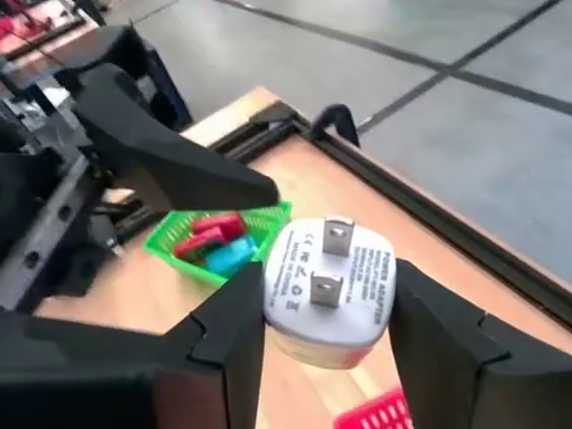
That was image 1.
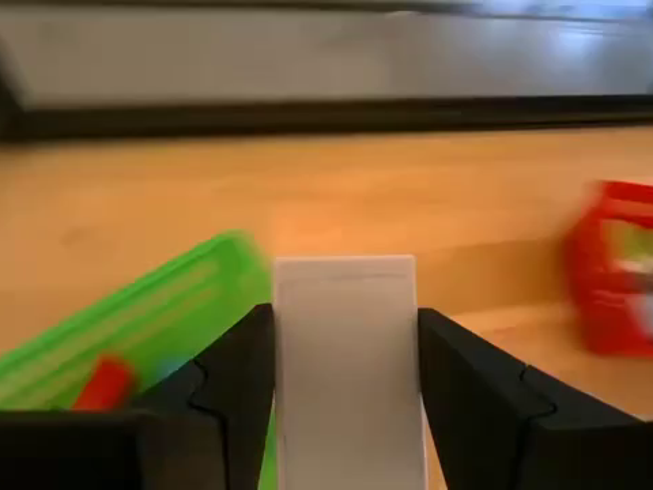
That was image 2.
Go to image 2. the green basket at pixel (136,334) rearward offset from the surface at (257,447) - 14.0 cm
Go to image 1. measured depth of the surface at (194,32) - 376.4 cm
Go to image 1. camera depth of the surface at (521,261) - 36.9 cm
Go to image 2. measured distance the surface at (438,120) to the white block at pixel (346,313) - 28.6 cm
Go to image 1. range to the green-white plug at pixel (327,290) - 9.5 cm
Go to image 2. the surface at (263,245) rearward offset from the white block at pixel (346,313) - 18.0 cm
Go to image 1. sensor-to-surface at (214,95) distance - 276.1 cm
